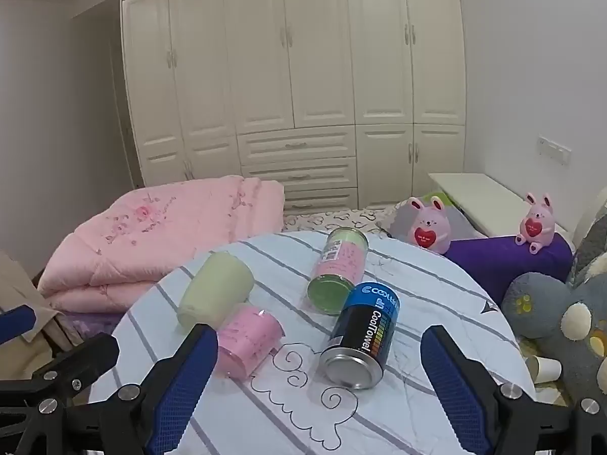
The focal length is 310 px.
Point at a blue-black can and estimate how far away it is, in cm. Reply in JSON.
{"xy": [355, 356], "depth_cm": 27.5}
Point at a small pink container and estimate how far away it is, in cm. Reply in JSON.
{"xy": [251, 334], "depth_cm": 31.7}
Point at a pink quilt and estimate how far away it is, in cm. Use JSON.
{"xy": [100, 269], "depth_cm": 87.8}
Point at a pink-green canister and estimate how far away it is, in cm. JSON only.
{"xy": [341, 265], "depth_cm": 39.8}
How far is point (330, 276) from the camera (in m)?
0.38
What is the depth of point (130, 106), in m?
1.82
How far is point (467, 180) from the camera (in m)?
1.63
